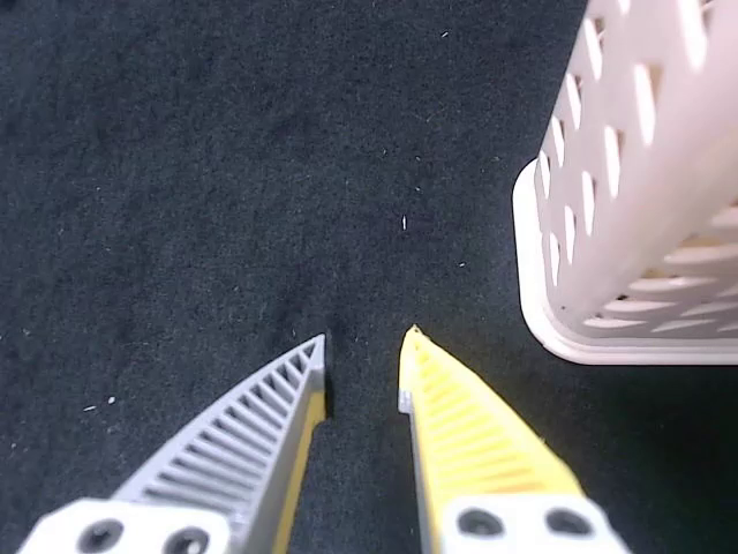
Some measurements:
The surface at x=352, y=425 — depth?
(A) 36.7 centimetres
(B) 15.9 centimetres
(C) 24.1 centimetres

(B)

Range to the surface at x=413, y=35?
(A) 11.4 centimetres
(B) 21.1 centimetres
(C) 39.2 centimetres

(B)

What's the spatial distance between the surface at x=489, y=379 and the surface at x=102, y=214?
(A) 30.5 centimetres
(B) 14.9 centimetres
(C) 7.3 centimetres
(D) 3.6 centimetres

(B)

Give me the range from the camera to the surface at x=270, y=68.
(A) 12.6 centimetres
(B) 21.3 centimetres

(B)

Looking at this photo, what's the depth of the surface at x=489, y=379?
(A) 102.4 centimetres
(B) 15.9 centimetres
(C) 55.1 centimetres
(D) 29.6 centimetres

(B)

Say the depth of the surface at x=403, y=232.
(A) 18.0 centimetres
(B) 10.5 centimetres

(A)

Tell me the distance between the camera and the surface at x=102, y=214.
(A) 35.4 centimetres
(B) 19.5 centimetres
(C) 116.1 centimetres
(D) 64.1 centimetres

(B)

